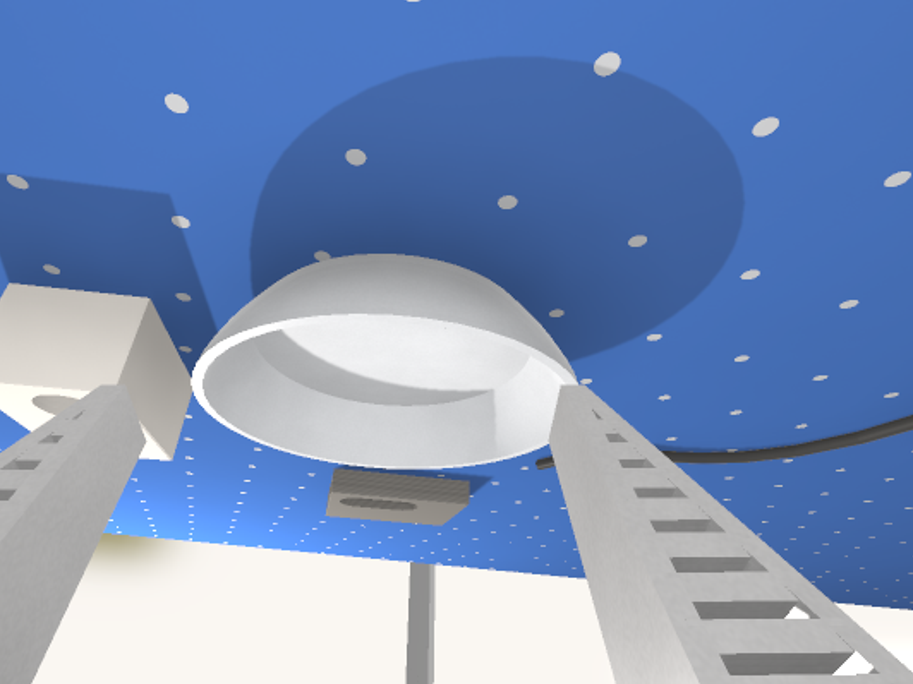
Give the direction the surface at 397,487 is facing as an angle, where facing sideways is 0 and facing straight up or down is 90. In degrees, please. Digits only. 1
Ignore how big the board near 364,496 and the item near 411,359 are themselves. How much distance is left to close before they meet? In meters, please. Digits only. 0.12
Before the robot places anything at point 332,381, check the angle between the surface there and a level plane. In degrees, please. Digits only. 0
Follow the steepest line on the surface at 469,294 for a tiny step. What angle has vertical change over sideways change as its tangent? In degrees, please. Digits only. 64
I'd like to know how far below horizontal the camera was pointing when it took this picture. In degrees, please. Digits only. 30
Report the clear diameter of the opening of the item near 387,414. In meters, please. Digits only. 0.12
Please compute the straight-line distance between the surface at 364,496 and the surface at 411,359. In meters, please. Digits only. 0.18
